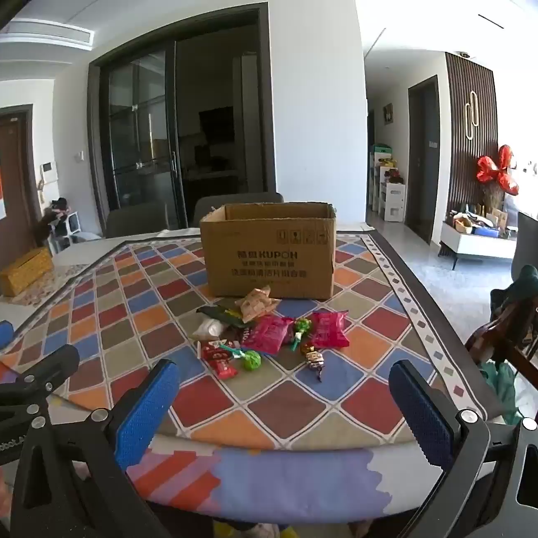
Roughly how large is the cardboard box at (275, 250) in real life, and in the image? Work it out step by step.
Actual size ≈ 22.8 cm
Edge pixels: (203, 250), (334, 250)
Apparent size = 334 - 203 = 131 px
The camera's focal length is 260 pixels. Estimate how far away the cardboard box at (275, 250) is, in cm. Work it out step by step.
Distance from the camera = focal length * actual size / apparent size = 260 * 22.8 / 131 = 45.3 cm
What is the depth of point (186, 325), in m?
0.41
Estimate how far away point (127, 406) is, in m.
0.07
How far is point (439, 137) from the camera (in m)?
2.12
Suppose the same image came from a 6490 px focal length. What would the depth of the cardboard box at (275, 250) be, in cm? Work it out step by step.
Distance from the camera = focal length * actual size / apparent size = 6490 * 22.8 / 131 = 1129.6 cm
